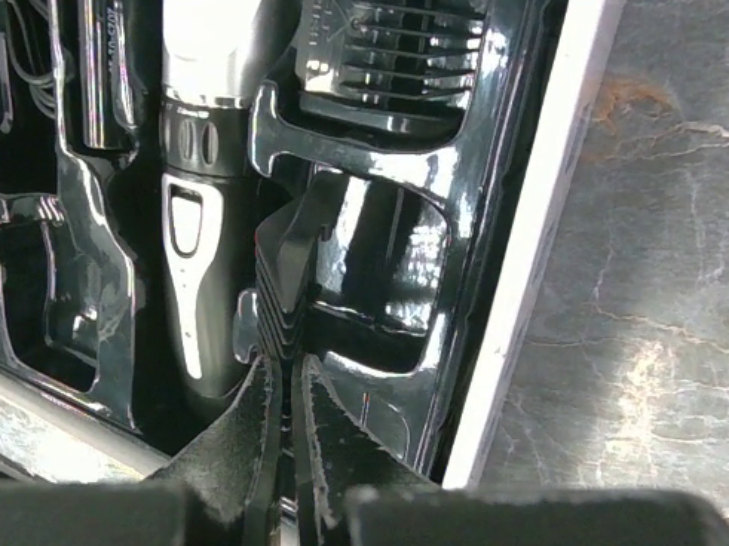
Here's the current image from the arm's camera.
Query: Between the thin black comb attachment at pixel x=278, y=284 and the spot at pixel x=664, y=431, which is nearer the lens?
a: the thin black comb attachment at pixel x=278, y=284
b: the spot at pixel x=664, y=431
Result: a
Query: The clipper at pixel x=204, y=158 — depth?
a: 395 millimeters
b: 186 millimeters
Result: b
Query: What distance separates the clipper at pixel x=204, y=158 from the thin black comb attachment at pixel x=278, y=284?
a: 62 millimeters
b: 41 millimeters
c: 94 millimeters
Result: a
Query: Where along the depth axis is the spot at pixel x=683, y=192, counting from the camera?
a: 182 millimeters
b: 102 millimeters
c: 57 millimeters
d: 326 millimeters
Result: a
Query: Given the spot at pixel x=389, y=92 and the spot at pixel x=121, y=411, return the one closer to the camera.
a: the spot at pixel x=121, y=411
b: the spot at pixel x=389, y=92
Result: b
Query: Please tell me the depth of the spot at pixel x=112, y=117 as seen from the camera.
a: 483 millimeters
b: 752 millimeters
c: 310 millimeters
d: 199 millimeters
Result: d
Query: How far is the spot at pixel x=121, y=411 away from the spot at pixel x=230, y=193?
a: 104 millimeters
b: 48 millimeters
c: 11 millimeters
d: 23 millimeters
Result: a
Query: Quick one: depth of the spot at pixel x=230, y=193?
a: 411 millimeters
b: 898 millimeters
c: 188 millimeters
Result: c
